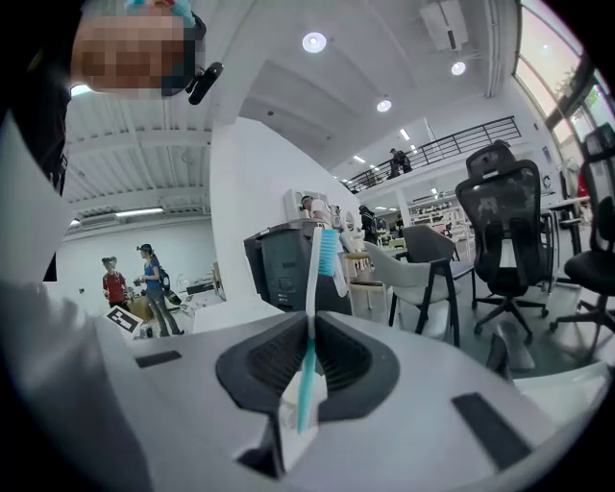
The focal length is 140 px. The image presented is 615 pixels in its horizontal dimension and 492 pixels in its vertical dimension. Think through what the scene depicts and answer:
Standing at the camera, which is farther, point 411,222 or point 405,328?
point 411,222

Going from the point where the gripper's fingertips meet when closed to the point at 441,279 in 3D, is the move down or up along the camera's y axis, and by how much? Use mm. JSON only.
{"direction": "down", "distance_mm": 142}

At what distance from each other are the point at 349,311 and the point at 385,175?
19.848ft

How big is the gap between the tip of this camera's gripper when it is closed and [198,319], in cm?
106.9

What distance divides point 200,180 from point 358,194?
5.80 metres

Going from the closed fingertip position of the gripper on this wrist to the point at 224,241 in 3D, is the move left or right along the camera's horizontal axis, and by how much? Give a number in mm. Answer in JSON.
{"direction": "left", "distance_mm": 817}

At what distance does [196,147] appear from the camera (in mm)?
1670

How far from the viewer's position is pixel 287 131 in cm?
495.9

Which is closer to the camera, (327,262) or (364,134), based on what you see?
(327,262)

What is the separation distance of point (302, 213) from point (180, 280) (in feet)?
12.75

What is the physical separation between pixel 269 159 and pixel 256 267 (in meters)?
2.21

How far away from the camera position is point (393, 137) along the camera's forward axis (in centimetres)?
474.9

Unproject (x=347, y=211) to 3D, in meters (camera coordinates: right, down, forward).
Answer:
(1.004, -0.849, 3.971)

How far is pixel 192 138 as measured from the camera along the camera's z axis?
1354 mm

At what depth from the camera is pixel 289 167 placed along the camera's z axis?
9.594ft

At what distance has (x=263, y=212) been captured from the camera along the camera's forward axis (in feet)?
7.77

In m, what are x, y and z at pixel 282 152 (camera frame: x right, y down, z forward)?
(-0.629, -1.978, 2.875)

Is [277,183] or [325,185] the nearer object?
[277,183]

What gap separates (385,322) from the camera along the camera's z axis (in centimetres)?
115.4

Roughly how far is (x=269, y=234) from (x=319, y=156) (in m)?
6.58

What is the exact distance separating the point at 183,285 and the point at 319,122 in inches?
289.16

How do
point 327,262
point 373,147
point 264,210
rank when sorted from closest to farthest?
point 327,262
point 264,210
point 373,147

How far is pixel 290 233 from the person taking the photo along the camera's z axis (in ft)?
3.72

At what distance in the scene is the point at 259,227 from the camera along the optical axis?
2.28 m

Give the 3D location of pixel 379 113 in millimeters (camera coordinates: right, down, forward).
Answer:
(2579, -4909, 4180)

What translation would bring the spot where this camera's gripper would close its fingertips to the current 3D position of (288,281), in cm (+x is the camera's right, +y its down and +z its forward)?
(-17.6, 26.0, 103.0)

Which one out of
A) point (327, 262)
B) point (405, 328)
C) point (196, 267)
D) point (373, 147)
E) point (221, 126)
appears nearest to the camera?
point (327, 262)
